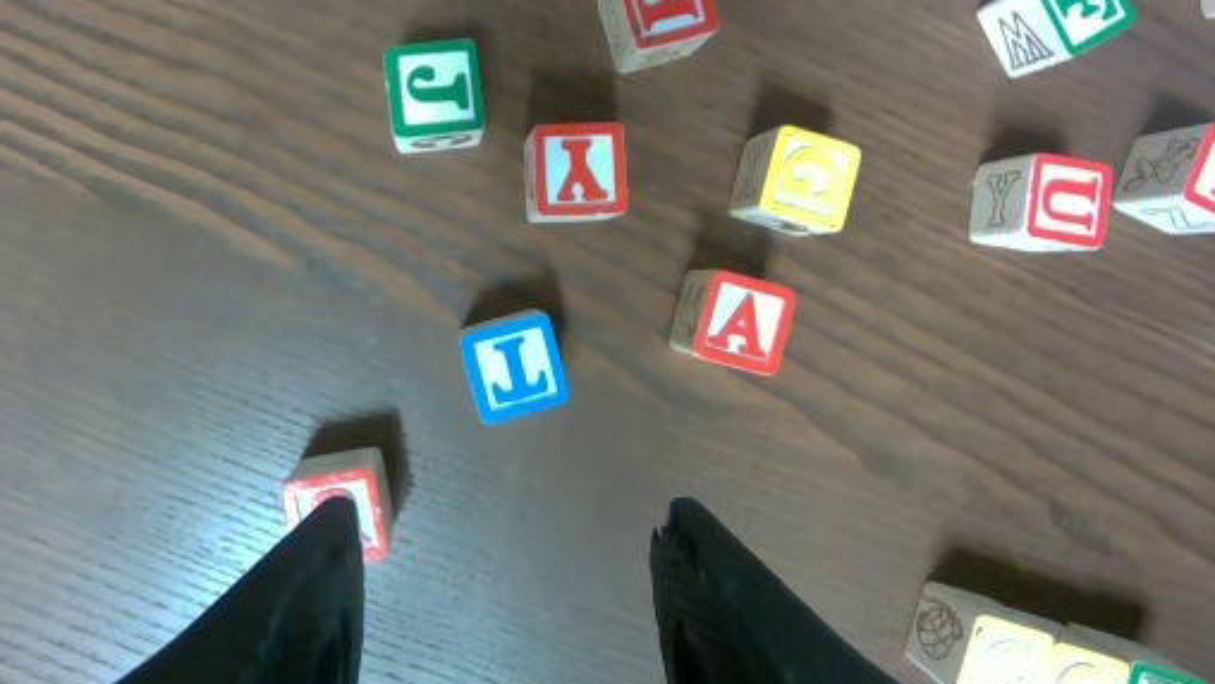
### Edge to edge, how wide is the yellow block at 814,163? (Unit: centimeters) Format: JSON
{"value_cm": 3.0}

### Estimate depth: the yellow block at 814,163. (Unit: centimeters) Format: JSON
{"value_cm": 26.0}

